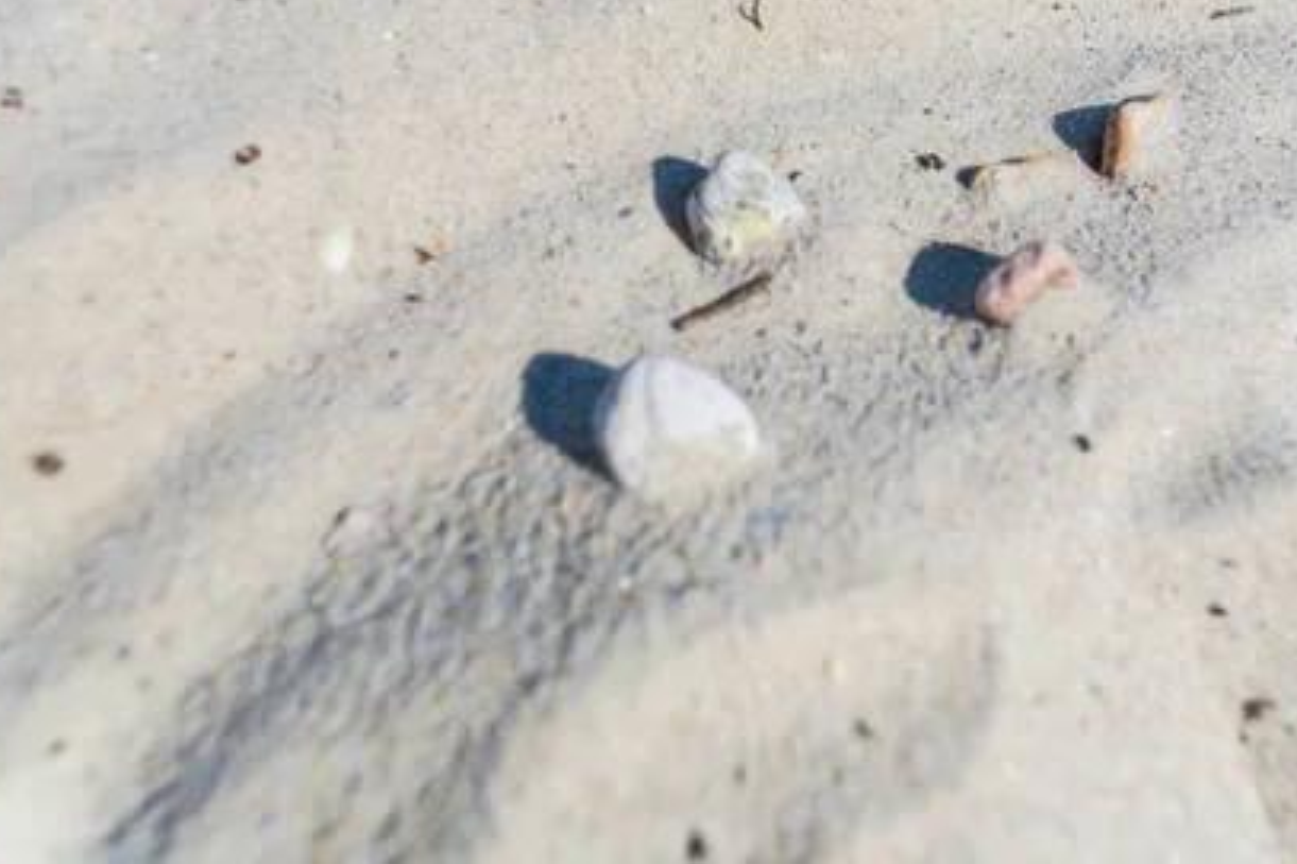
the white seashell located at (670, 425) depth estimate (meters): 0.321
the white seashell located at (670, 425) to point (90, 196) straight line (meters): 0.132
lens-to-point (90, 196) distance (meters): 0.343
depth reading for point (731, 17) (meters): 0.412
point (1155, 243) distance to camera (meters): 0.382
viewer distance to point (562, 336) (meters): 0.352
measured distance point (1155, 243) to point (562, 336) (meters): 0.139
